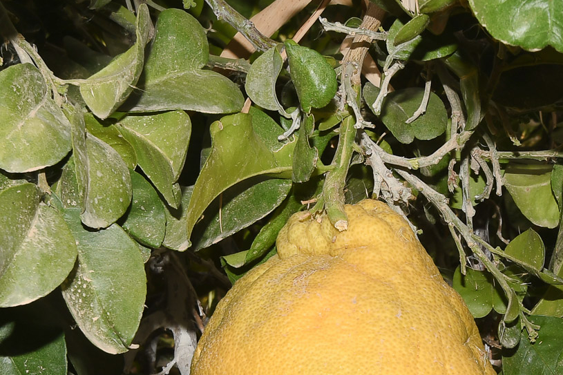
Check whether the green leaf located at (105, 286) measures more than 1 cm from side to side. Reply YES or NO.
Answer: YES
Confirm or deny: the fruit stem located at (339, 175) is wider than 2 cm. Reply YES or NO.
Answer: NO
